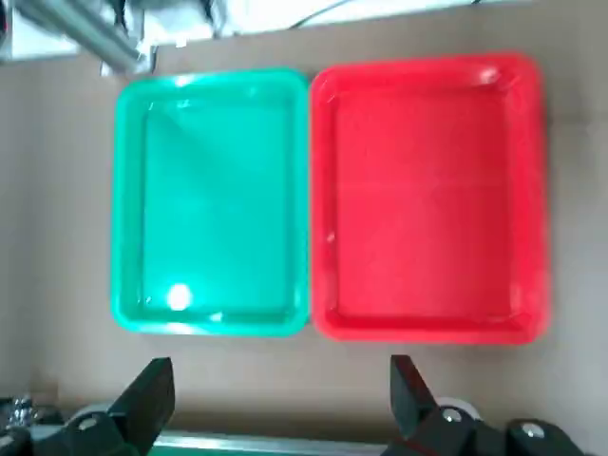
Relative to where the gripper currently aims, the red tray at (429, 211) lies 0.160 meters to the right and 0.042 meters up.
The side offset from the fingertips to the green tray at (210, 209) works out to 0.120 meters to the left.
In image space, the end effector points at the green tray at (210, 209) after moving up.
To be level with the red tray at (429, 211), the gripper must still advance 0.303 meters.
